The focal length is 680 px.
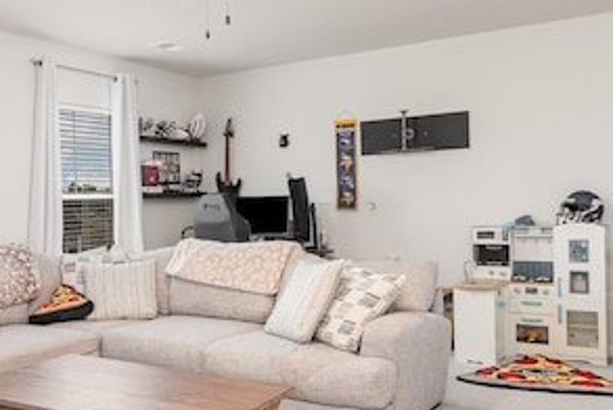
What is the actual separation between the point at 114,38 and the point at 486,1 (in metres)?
2.78

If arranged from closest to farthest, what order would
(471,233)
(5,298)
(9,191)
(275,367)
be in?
(275,367)
(5,298)
(9,191)
(471,233)

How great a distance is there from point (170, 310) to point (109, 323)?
45 cm

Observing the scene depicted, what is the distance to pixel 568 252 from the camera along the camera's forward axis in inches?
202

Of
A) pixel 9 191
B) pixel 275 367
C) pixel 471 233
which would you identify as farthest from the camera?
pixel 471 233

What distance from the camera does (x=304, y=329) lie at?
3625mm

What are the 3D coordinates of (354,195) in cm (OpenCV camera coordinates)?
(41, -9, 630)

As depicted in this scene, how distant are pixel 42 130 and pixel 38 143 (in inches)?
4.1

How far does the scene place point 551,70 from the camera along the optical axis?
545 cm

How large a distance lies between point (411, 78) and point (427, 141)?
0.58 metres

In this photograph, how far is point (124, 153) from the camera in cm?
586

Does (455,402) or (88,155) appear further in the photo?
(88,155)

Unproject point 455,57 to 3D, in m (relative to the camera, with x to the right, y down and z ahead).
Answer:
(1.21, -1.23, 5.80)

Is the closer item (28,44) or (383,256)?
(28,44)

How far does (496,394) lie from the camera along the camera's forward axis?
4.27m

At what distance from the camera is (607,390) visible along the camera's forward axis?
14.2ft

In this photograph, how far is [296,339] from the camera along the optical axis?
364cm

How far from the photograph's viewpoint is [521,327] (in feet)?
17.4

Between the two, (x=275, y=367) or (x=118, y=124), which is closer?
(x=275, y=367)

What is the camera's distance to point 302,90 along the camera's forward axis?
653cm

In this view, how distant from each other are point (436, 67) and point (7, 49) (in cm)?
347

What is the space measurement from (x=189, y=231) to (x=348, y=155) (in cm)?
170

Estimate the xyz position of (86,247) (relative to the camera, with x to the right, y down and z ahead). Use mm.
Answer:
(-1895, 367, 5701)
